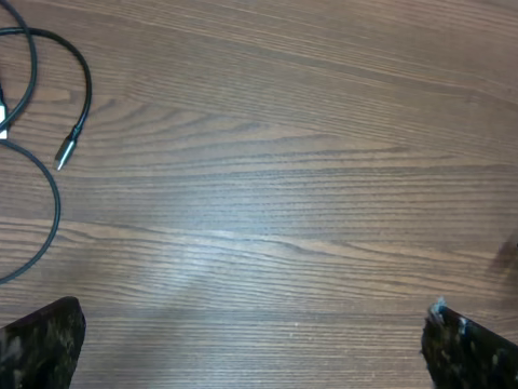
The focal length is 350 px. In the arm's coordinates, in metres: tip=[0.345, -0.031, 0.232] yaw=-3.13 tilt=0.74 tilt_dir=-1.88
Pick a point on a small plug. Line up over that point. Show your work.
Small plug: pixel (66, 151)
Spot straight below the gripper: (181, 290)
Offset right in the image ≈ -0.111 m
Offset up in the image ≈ 0.119 m
Image right, in the arm's axes = (cos(yaw), sin(yaw)) = (cos(-3.13), sin(-3.13)) = (-1.000, -0.012)
Image up, in the arm's axes = (-sin(yaw), cos(yaw)) = (0.012, -1.000)
Move = offset right × image right + offset up × image up = -0.111 × (-1.000, -0.012) + 0.119 × (0.012, -1.000) = (0.112, -0.118) m
Goal = tip + move = (0.345, -0.031) + (0.112, -0.118) = (0.457, -0.149) m
Length of the move = √(0.112² + (-0.118)²) = 0.163 m
Already lined up (within 0.02 m)? 0.163 ≥ 0.02, so no
